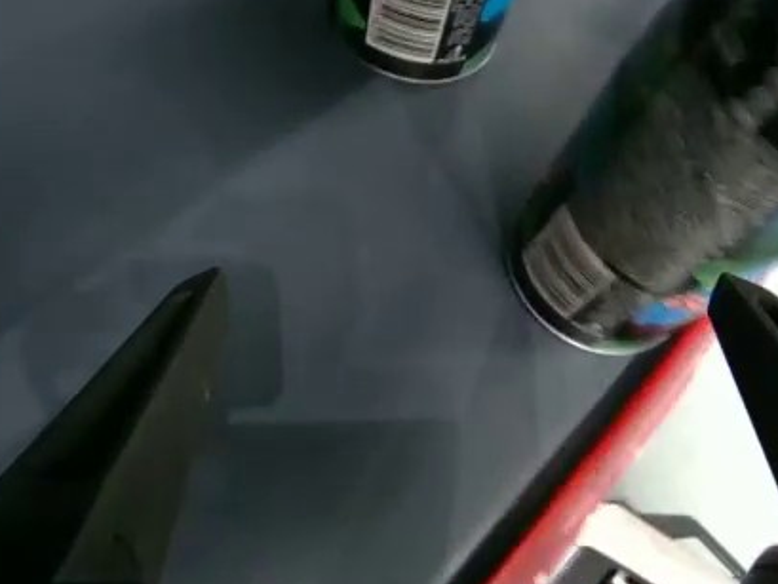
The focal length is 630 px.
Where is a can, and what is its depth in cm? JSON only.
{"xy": [417, 16], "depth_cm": 19.5}
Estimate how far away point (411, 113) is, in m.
0.22
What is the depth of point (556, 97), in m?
0.24
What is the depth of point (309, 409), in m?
0.18
